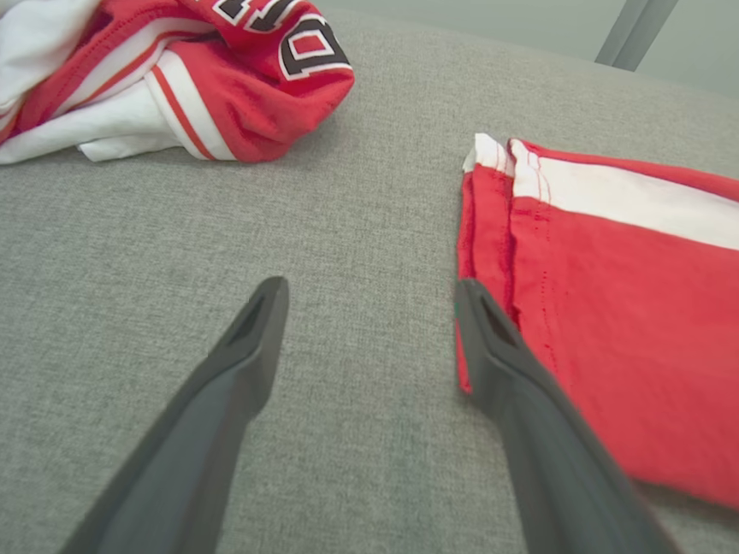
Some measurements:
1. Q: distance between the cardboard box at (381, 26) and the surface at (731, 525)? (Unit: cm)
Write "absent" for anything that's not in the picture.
absent
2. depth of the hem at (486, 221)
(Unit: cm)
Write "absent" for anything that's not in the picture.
17.8cm
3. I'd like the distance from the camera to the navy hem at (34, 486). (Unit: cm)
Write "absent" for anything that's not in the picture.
absent
